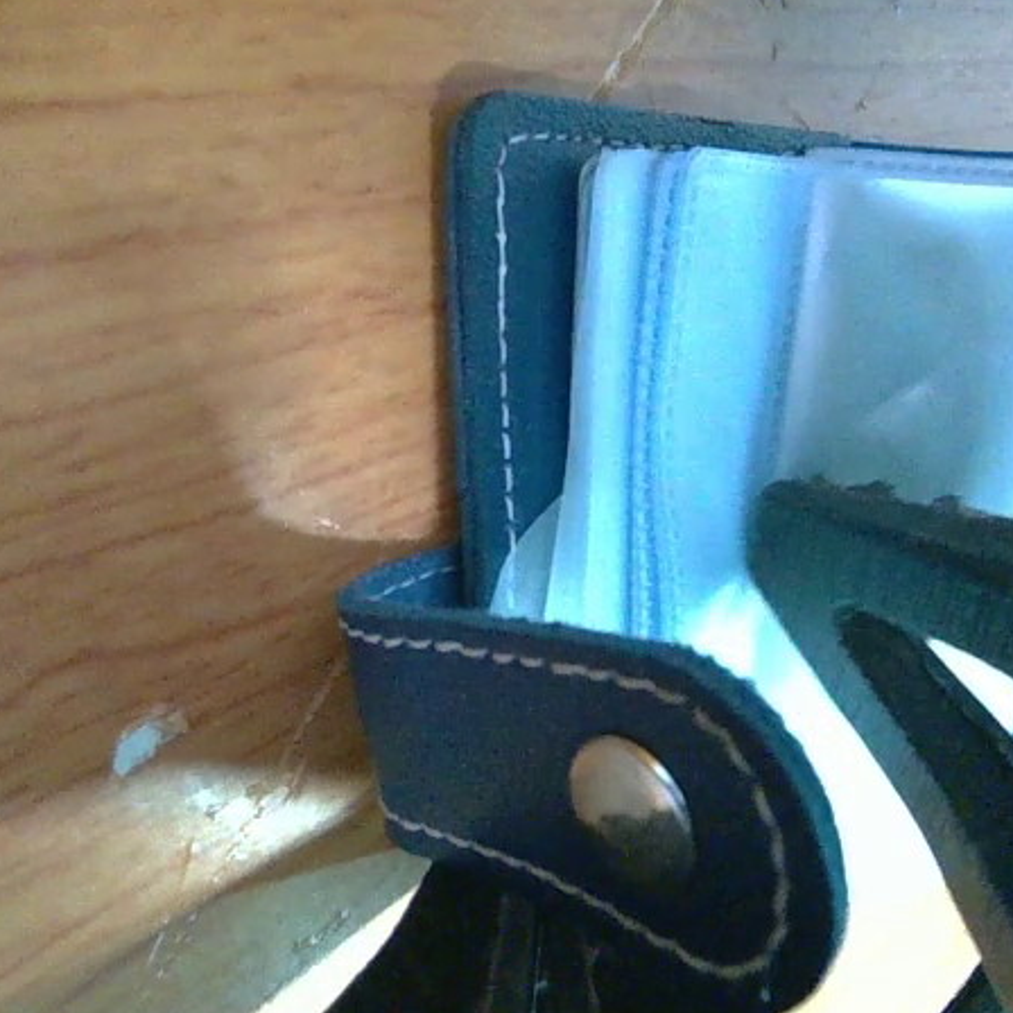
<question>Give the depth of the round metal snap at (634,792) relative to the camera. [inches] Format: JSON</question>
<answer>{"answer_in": 2.3}</answer>
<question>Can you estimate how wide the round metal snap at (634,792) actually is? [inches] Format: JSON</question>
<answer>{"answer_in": 0.4}</answer>
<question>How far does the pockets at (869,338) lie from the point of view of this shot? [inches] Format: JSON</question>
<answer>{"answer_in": 3.8}</answer>
